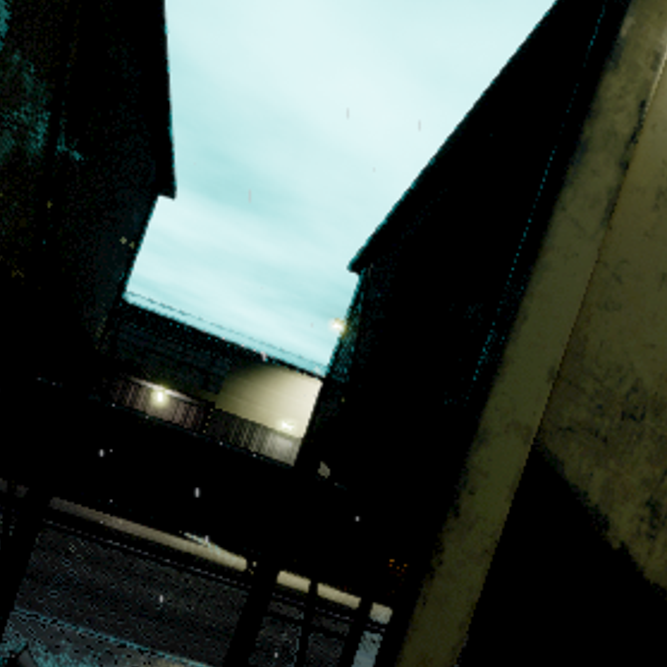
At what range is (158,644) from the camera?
1192 centimetres

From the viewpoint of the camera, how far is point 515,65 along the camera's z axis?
2479 millimetres

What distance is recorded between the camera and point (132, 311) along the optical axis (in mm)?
30996

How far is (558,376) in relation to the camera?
179 cm

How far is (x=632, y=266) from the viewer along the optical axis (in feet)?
6.14

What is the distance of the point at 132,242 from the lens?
4.35 metres

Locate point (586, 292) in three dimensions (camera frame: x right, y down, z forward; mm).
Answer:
(583, -76, 1839)

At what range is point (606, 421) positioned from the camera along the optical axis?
1.80 metres

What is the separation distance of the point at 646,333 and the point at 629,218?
267mm

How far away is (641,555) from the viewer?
5.78 ft

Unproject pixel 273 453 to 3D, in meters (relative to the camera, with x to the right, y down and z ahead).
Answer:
(-2.46, 5.03, 31.00)

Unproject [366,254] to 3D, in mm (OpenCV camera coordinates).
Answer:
(183, -398, 4465)

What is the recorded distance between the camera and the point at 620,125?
1902mm

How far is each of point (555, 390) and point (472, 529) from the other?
377 millimetres
